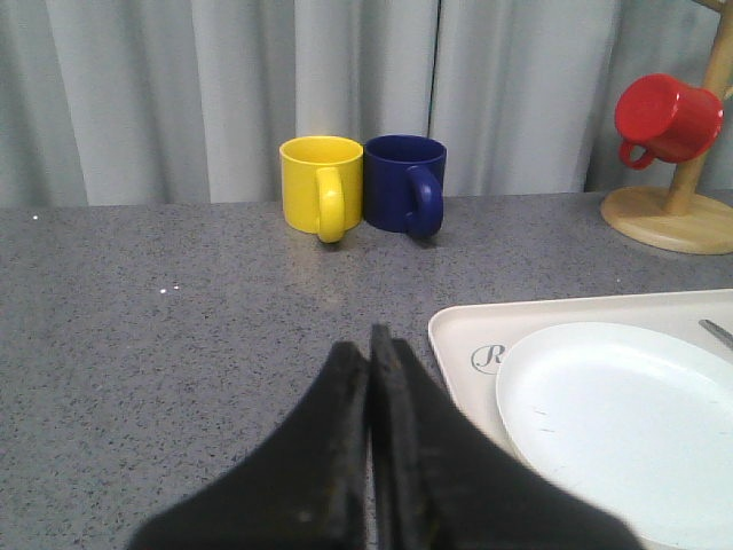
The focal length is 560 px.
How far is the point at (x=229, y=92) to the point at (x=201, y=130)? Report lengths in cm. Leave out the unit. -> 6.4
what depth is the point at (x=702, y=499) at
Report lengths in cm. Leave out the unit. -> 32.2
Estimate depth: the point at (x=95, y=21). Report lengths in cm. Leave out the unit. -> 55.8
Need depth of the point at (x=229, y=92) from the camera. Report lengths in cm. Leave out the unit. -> 60.3
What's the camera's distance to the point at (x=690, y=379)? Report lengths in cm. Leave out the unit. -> 40.1
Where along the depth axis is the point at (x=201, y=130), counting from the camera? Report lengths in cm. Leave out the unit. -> 63.9
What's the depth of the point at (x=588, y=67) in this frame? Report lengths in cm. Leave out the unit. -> 62.2
